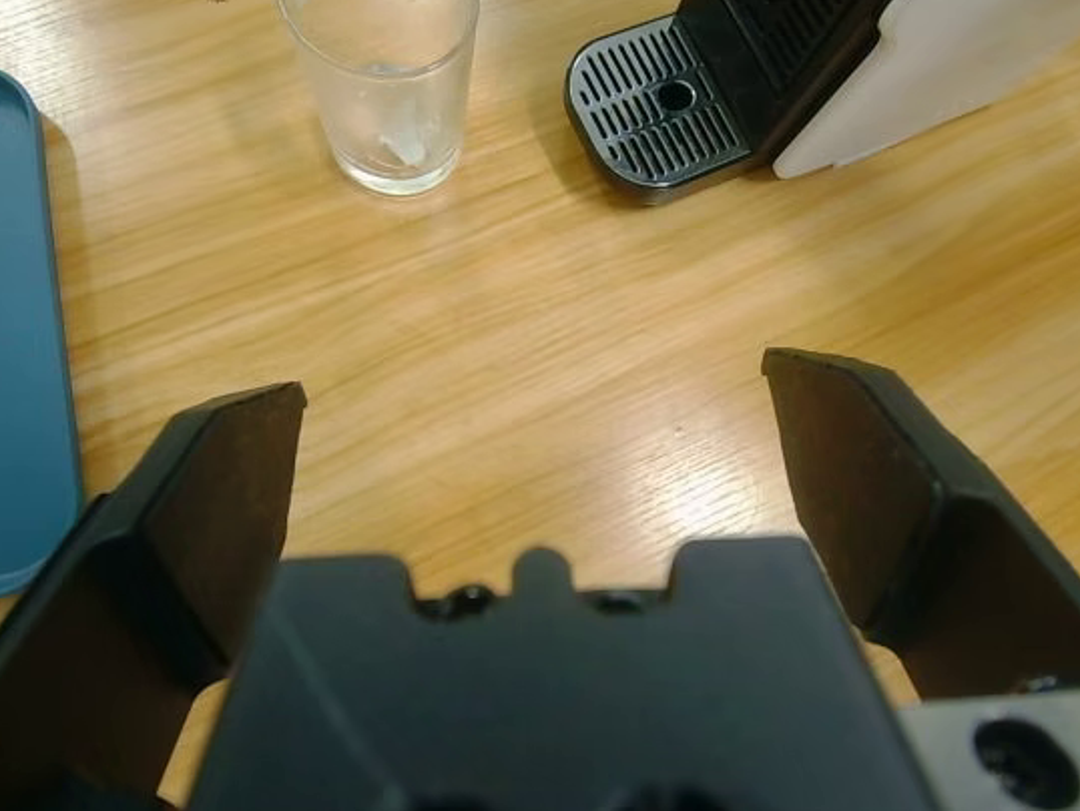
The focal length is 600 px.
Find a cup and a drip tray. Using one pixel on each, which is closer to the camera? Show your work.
Cup: pixel (384, 127), depth: about 24.0 cm
Drip tray: pixel (643, 99), depth: about 29.0 cm
Depths: 24.0 < 29.0
Answer: cup
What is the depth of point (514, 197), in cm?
30.0
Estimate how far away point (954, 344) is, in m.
0.323
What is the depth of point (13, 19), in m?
0.278
